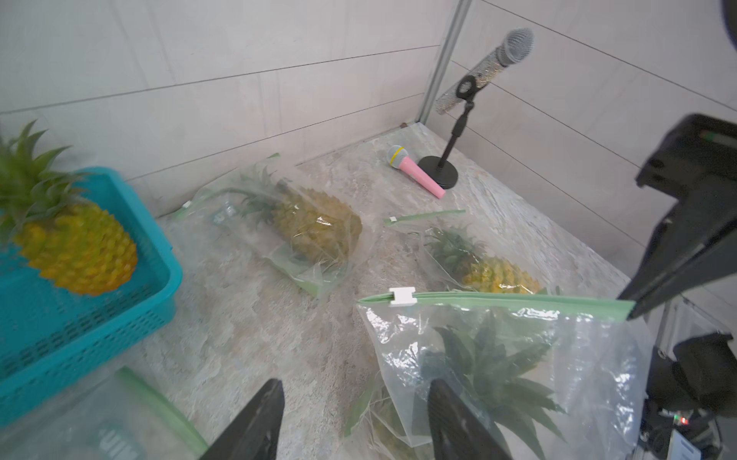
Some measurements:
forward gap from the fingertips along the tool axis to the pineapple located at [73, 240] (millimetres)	208
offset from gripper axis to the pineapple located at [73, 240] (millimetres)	left: 335, down: 47
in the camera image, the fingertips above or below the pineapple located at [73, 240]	below
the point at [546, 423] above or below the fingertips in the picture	below
